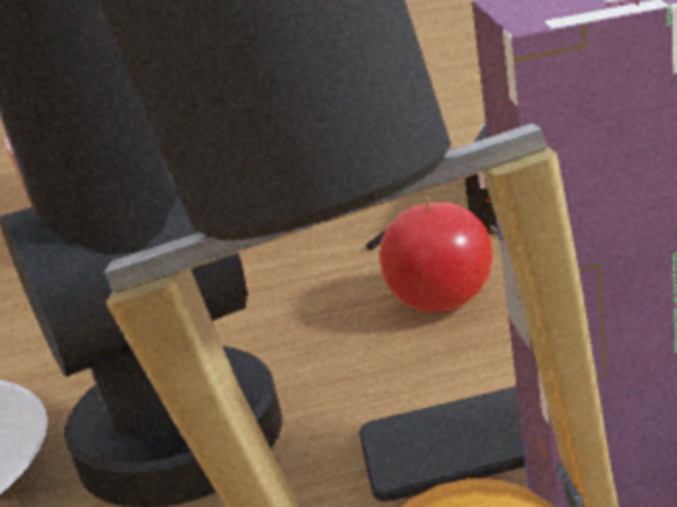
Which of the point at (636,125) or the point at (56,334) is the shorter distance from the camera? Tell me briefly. The point at (636,125), by the look of it.
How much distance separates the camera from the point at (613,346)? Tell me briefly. Estimated at 20.4 inches.
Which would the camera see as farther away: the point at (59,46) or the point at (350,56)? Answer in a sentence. It would be the point at (59,46).
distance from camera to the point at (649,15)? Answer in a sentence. It's 17.5 inches away.
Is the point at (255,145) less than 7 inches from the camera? no
